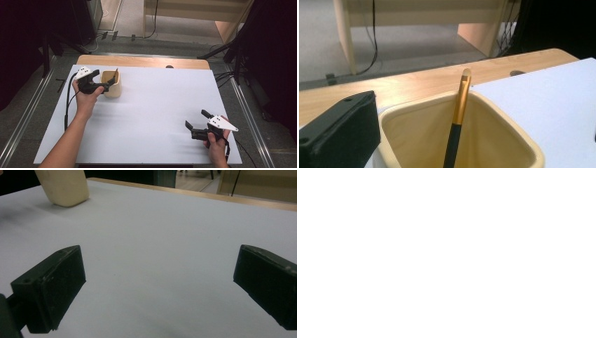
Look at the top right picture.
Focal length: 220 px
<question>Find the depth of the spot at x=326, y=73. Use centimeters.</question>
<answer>157.5 centimeters</answer>
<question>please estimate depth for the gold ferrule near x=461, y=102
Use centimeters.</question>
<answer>16.0 centimeters</answer>
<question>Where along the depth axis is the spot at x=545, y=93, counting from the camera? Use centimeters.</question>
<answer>38.7 centimeters</answer>
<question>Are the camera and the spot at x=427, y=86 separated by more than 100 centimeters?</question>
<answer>no</answer>
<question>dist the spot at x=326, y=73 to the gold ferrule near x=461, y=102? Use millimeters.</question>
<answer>1647 millimeters</answer>
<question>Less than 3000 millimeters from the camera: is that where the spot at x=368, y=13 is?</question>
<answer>yes</answer>
